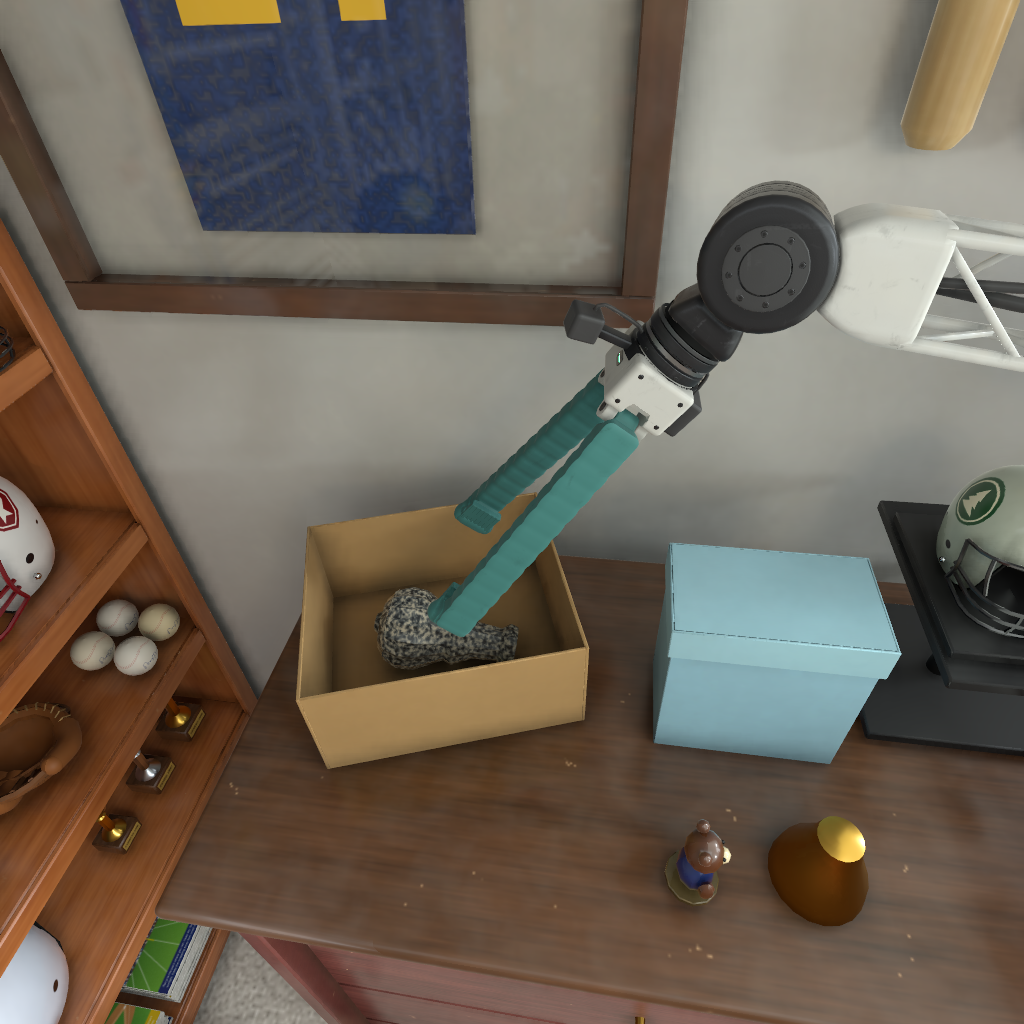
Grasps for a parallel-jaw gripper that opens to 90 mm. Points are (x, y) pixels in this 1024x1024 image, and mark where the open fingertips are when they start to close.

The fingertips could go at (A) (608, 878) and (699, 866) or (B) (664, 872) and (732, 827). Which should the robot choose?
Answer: B

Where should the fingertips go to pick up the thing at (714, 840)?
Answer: [[672, 838], [737, 874]]

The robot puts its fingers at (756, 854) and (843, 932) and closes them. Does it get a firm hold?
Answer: No

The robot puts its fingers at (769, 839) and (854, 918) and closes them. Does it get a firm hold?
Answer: No

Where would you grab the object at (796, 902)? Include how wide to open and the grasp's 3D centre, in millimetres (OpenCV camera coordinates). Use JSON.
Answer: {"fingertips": [[793, 812], [878, 887]], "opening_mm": 85, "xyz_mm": [297, 309, 609]}

